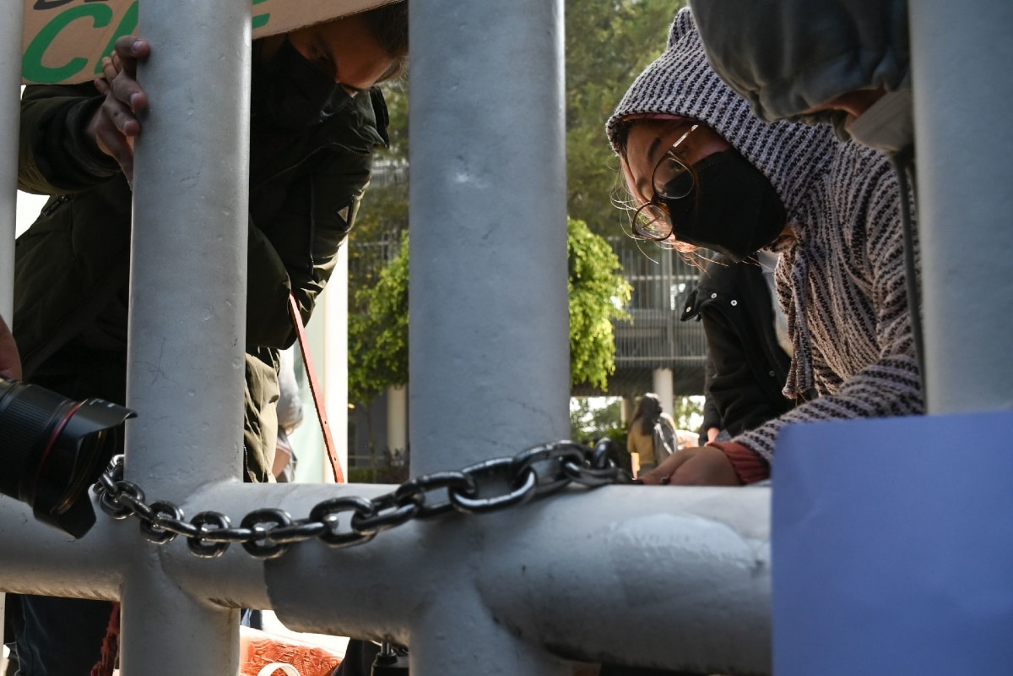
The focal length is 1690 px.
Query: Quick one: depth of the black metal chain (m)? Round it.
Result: approx. 1.3 m
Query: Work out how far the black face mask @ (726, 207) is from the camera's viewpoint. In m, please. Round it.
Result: approx. 2.1 m
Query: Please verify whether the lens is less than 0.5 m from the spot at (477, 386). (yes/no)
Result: no
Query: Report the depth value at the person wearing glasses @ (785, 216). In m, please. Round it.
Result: approx. 2.1 m
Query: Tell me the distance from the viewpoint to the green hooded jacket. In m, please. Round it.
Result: approx. 2.1 m
